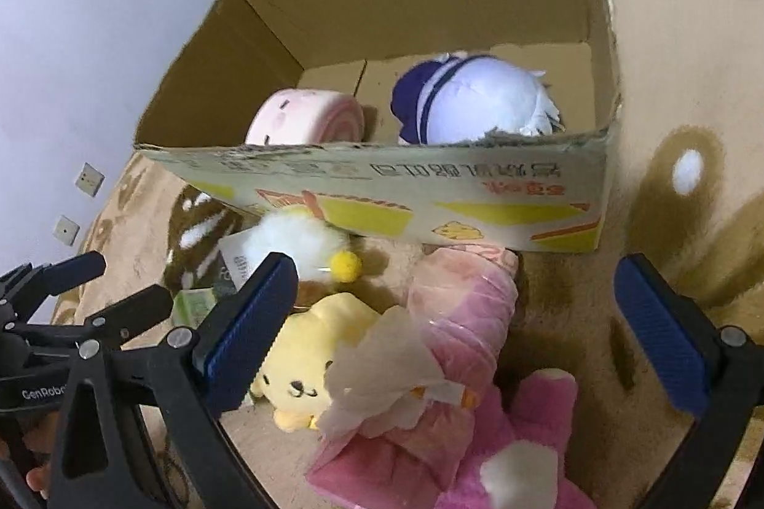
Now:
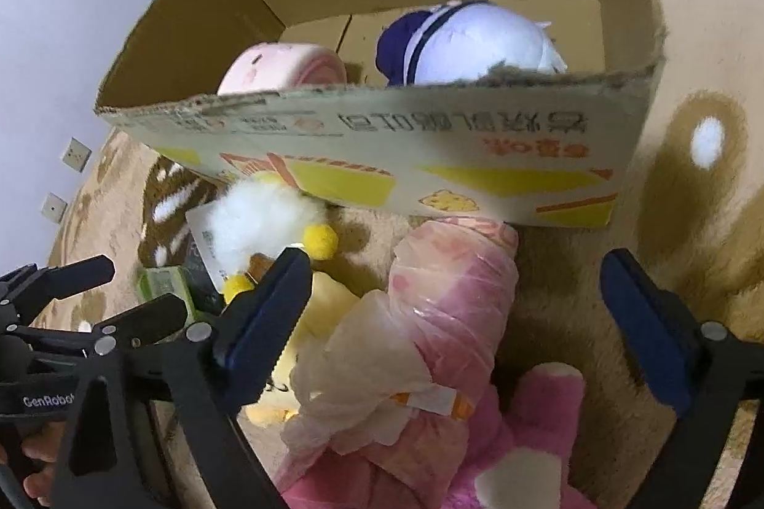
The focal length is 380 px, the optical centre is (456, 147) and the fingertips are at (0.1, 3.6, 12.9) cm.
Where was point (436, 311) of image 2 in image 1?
[447, 322]
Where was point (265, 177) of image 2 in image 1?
[294, 209]
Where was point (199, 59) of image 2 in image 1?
[228, 101]
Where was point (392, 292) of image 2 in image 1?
[410, 307]
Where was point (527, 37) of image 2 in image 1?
[523, 89]
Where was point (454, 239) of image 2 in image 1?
[462, 262]
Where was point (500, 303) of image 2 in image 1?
[502, 316]
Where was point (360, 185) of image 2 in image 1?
[382, 218]
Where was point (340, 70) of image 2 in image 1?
[358, 114]
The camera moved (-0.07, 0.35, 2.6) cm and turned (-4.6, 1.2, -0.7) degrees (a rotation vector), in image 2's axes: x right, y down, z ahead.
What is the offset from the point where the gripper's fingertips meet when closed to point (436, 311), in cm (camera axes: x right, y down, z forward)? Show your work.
Match in image 1: (447, 322)
Lens distortion: too large to triangulate
Depth ≈ 11.2 cm
Right of the camera ≈ -0.7 cm
Down from the camera ≈ 5.2 cm
From the fingertips = (right, down, depth) - fingertips = (-0.7, 5.2, 11.2) - (0.1, 3.6, 12.9) = (-0.8, 1.6, -1.7) cm
Would the fingertips close on that exact spot? maybe
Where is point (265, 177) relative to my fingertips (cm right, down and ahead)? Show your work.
Match in image 1: (294, 209)
Lens distortion: too large to triangulate
Depth ≈ 16.0 cm
Right of the camera ≈ -8.9 cm
Down from the camera ≈ 1.4 cm
From the fingertips = (right, down, depth) - fingertips = (-8.9, 1.4, 16.0) - (0.1, 3.6, 12.9) = (-9.0, -2.2, 3.1) cm
Would the fingertips close on that exact spot? no
